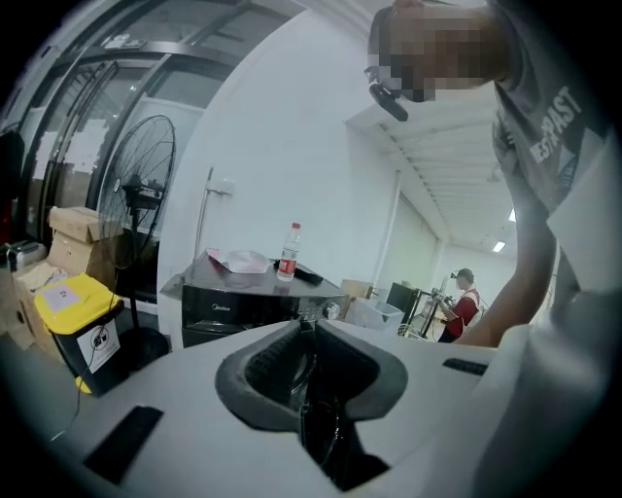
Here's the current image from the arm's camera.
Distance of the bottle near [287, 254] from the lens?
About 0.544 metres.
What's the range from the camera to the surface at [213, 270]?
Looks like 0.437 metres.
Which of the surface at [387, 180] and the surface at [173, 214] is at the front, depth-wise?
That would be the surface at [173, 214].
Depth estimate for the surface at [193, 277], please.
0.343 metres, roughly.
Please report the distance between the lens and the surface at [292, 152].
Somewhere near 1.064 metres.
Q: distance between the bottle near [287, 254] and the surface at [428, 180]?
2.855 metres
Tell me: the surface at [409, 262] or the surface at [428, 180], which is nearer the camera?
The surface at [428, 180] is nearer the lens.
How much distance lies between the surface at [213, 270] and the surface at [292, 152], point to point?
They're about 1.088 metres apart.
